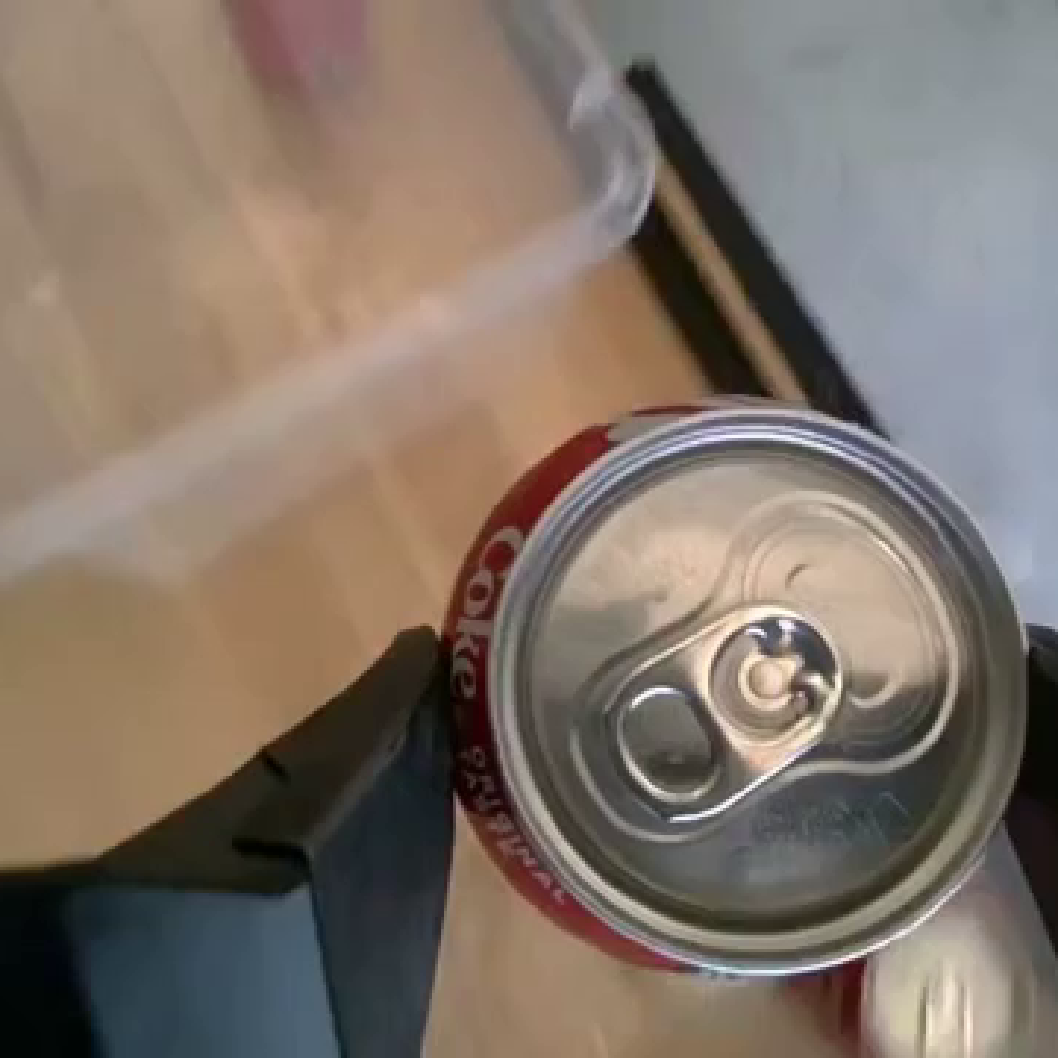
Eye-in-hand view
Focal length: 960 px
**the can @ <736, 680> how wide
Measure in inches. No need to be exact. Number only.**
2

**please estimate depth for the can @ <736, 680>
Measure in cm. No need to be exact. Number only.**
10

